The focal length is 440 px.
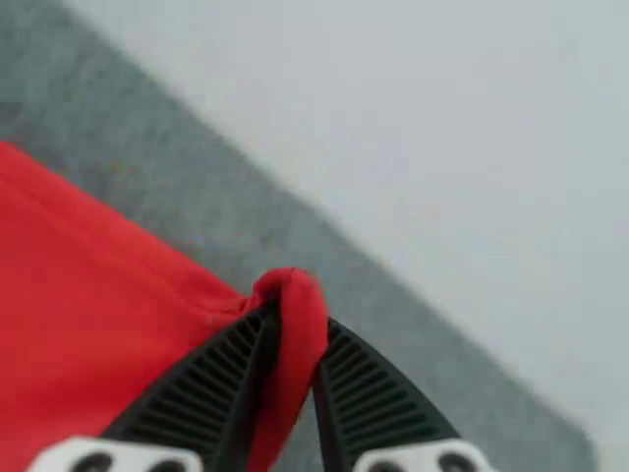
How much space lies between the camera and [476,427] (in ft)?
1.231

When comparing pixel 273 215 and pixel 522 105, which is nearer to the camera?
pixel 522 105

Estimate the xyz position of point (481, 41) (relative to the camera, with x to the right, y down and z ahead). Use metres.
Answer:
(0.082, -0.102, 0.234)

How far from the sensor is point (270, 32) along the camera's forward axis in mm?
261

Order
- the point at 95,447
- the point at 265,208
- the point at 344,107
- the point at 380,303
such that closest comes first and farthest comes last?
the point at 95,447 → the point at 344,107 → the point at 265,208 → the point at 380,303

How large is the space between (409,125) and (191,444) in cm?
24.3

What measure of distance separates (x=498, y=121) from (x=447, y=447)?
0.231 metres

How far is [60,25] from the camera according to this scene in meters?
0.273

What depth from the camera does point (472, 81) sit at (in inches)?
9.85

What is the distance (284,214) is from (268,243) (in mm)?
31

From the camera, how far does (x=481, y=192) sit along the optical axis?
0.304 m

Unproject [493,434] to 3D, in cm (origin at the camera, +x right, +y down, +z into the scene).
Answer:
(14.7, 17.2, 38.6)

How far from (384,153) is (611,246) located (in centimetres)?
16.7

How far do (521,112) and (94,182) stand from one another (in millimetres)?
245

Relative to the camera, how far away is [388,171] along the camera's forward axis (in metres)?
0.314

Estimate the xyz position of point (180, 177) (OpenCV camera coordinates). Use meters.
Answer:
(-0.093, -0.038, 0.285)

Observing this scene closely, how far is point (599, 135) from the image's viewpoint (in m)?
0.253

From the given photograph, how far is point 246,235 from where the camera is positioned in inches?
11.82

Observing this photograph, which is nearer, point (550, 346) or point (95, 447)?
point (95, 447)

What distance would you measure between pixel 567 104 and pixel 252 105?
19.2 cm

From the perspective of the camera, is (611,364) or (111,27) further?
(611,364)

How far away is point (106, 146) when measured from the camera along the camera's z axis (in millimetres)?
261

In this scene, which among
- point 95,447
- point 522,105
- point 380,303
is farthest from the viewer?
point 380,303
